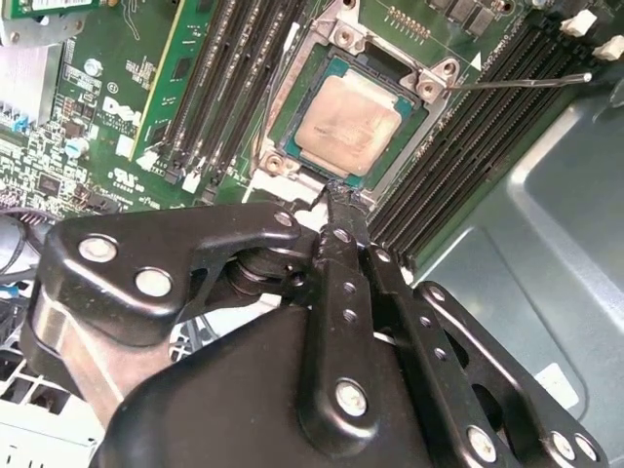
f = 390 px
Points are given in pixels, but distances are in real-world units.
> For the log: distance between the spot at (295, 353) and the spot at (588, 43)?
18.4cm
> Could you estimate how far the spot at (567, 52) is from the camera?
17.2cm
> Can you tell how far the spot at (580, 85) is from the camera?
18.4cm
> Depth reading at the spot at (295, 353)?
7.3cm
